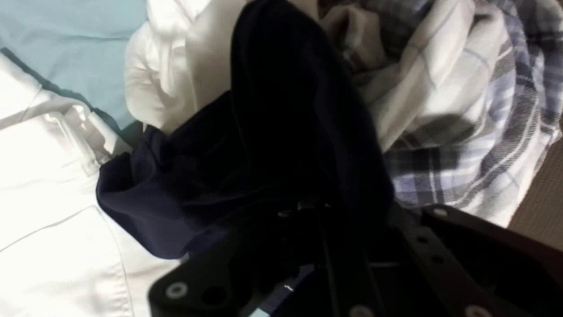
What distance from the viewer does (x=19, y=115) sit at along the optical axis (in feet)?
0.921

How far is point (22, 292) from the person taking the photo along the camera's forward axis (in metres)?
0.330

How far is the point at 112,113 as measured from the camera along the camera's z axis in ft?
1.029

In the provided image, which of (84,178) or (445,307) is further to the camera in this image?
(84,178)

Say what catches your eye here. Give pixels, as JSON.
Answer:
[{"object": "navy garment", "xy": [280, 133]}]

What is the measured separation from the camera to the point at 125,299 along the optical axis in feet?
1.162

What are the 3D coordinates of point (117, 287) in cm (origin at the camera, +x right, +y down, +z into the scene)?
(-17.5, 13.7, 35.0)

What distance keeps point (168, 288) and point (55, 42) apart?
0.290m

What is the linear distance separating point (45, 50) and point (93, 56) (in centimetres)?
3.7

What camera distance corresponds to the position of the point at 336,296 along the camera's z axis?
0.242 feet

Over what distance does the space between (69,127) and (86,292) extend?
18.4cm

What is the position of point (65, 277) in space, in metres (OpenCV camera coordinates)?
(-0.220, 0.121, 0.334)

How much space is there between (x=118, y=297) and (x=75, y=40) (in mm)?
259

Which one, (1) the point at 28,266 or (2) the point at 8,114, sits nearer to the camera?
(2) the point at 8,114

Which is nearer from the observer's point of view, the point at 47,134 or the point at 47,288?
the point at 47,134

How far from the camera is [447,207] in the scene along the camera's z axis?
125 mm

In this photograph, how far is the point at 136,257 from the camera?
342mm

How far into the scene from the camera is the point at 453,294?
7.5 cm
